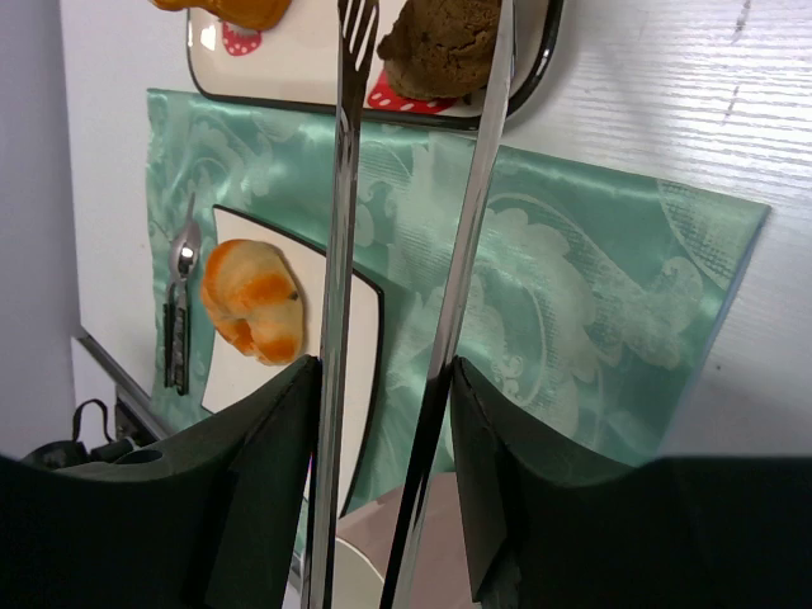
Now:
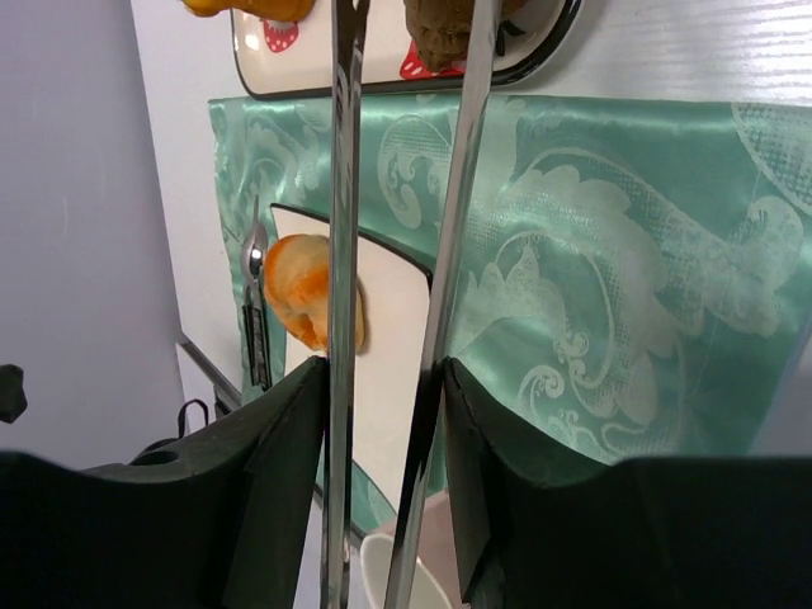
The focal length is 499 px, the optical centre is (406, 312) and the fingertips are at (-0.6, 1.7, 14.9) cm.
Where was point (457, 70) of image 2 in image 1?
[425, 109]
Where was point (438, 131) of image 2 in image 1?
[400, 160]
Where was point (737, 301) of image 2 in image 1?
[650, 339]
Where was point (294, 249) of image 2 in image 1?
[241, 253]
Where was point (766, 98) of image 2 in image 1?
[682, 179]
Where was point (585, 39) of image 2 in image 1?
[541, 104]
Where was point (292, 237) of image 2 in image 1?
[238, 241]
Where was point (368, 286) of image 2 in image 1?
[311, 295]
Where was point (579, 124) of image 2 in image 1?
[533, 176]
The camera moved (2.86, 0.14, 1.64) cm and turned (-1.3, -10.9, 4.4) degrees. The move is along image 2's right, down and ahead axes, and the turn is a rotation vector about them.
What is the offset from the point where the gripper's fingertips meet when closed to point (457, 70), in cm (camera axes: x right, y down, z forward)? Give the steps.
In image 1: (425, 109)
Lens distortion: small
Without the rotation = (425, 109) rotated by (1.3, 10.9, -4.4) degrees = (506, 86)
Disparity in x = 506 - 457 = 49 px
Pixels from centre = 506 - 406 = 100 px
Depth = (focal length × move right - pixels from centre × move ahead) / disparity = (499 × 2.86 - 100 × 1.64) / 49 = (1427.14 - 164) / 49 = 1263.14 / 49 = 25.8 cm
Right of the camera = (x - centre x) × depth / focal length = (457 - 406) × 25.8 / 499 = 2.6 cm
Down from the camera = (y - centre y) × depth / focal length = (70 - 312) × 25.8 / 499 = -12.5 cm
Offset = (right, down, depth) - fingertips = (2.6, -12.5, 25.8) - (-0.6, 1.7, 14.9) = (3.2, -14.2, 10.9) cm
Between the fingers? no
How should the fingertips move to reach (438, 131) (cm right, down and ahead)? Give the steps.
In image 1: (400, 160)
Lens distortion: small
Without the rotation = (400, 160) rotated by (1.3, 10.9, -4.4) degrees = (484, 143)
Disparity in x = 484 - 438 = 46 px
Pixels from centre = 484 - 406 = 78 px
Depth = (focal length × move right - pixels from centre × move ahead) / disparity = (499 × 2.86 - 78 × 1.64) / 46 = (1427.14 - 127.92) / 46 = 1299.22 / 46 = 28.2 cm
Right of the camera = (x - centre x) × depth / focal length = (438 - 406) × 28.2 / 499 = 1.8 cm
Down from the camera = (y - centre y) × depth / focal length = (131 - 312) × 28.2 / 499 = -10.2 cm
Offset = (right, down, depth) - fingertips = (1.8, -10.2, 28.2) - (-0.6, 1.7, 14.9) = (2.4, -11.9, 13.3) cm
Between the fingers? no
